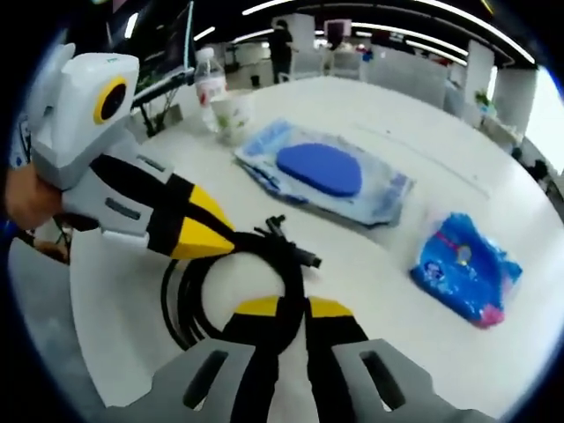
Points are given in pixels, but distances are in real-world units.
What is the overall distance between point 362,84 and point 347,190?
781 millimetres

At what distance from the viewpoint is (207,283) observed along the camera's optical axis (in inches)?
5.37

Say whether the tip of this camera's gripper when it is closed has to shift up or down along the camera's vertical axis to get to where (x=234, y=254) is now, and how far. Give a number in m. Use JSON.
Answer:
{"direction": "up", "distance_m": 0.021}

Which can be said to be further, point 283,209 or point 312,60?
point 312,60

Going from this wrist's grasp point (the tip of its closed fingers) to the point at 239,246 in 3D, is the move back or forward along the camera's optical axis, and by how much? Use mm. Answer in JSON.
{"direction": "forward", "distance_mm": 25}

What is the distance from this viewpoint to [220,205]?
0.19 metres

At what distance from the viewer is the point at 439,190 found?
0.19m

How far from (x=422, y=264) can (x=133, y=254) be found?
0.29 meters

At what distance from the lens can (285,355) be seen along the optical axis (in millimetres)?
100

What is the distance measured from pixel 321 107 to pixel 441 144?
0.952 feet

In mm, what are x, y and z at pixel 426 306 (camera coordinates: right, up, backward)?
(111, -75, -110)

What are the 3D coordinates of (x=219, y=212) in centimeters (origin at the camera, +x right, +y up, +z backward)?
(-5.7, 0.1, -14.3)

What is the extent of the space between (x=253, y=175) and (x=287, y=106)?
0.933ft

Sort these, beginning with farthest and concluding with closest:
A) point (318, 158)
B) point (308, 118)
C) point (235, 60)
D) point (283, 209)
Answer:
1. point (235, 60)
2. point (308, 118)
3. point (318, 158)
4. point (283, 209)

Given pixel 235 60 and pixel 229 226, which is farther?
pixel 235 60

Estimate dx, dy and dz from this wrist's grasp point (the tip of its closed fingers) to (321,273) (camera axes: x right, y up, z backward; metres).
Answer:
(0.013, 0.009, -0.012)

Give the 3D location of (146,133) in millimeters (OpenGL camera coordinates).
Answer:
(-1187, 670, -1096)

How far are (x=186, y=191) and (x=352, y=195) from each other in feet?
0.51

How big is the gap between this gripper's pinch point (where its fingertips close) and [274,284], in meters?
0.03

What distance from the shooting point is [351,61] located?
1.84 metres

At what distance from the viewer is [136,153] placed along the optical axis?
0.10 m

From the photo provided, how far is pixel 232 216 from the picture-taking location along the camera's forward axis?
0.598 feet

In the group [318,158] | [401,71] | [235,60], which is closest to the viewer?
[318,158]

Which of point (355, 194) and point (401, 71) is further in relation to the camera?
point (401, 71)

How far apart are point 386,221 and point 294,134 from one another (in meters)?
0.19

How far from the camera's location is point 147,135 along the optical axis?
3.563 feet

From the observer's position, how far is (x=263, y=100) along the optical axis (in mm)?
462
